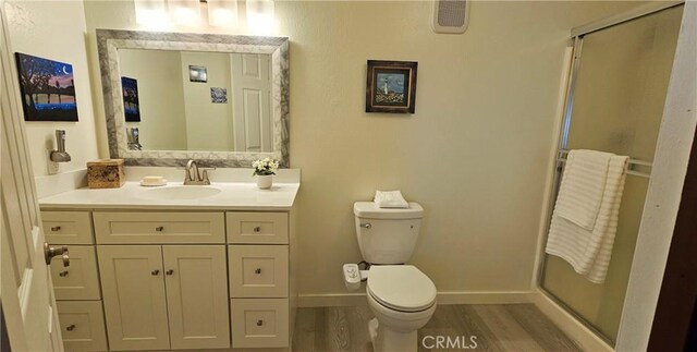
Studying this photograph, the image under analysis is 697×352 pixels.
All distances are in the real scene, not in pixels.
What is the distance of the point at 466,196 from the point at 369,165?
27.8 inches

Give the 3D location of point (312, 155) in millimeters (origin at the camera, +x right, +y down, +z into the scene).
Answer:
(-234, -133, 2016)

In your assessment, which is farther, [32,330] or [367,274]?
[367,274]

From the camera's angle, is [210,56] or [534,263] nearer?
[210,56]

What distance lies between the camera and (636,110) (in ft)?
5.34

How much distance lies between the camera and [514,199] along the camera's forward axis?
217 centimetres

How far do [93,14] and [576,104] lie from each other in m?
2.92

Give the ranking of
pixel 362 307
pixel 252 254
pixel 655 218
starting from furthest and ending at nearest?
pixel 362 307 → pixel 252 254 → pixel 655 218

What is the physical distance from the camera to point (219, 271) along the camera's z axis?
1572 millimetres

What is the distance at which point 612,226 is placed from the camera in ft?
5.30

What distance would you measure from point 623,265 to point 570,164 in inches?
23.6

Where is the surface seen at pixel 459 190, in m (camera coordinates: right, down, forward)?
(0.75, 0.10, 2.13)

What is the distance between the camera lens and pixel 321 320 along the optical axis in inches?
81.4

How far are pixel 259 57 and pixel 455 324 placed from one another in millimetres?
2106

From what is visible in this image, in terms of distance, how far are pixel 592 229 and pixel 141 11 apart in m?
2.74

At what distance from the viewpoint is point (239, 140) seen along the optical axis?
1990mm

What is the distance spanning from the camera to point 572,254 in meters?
1.82

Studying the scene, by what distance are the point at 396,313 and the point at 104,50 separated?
2161 mm

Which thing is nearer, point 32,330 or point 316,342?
point 32,330

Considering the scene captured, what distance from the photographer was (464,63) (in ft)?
6.44

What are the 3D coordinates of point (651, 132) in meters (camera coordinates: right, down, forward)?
(1.49, -0.21, 1.54)

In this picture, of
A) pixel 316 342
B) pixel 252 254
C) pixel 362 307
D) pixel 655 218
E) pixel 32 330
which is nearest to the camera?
pixel 655 218

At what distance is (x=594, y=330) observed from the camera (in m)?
1.83
